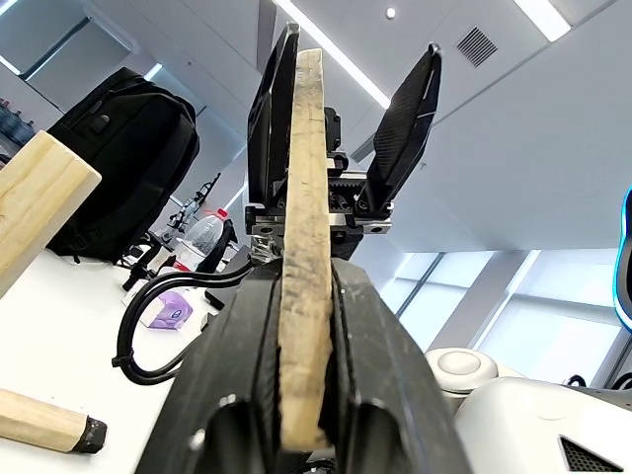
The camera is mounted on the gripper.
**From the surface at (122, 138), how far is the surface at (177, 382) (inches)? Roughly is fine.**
around 29 inches

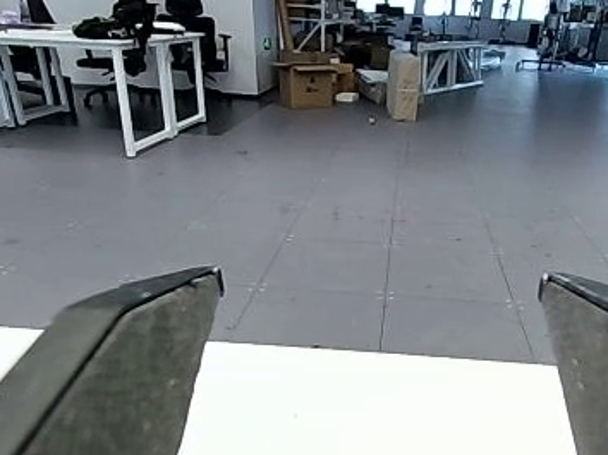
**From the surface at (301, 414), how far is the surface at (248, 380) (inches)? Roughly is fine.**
around 2 inches

